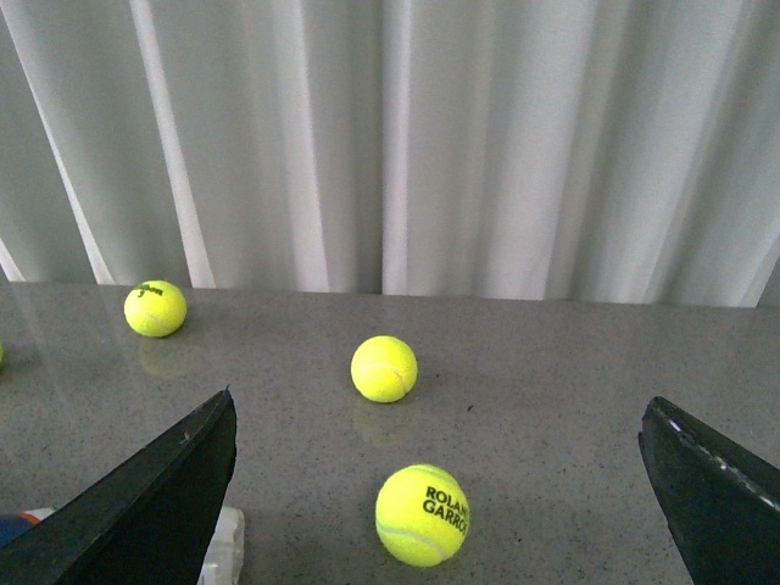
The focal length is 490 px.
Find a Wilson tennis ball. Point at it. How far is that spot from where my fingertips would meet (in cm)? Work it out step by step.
Where the fingertips would meet: at (428, 407), depth ≈ 10.0 cm
Wilson tennis ball: at (423, 517), depth ≈ 33.2 cm
Ahead = object depth − fingertip depth = 33.2 − 10.0 = 23.2 cm
Right of the fingertips ≈ 1.5 cm
Down from the fingertips ≈ 12.8 cm
Distance = √(ahead² + right² + down²) = √(23.2² + 1.5² + 12.8²) = 26.5 cm
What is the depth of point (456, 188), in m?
0.64
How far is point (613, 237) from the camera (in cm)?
68.0
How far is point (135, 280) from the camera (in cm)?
73.6
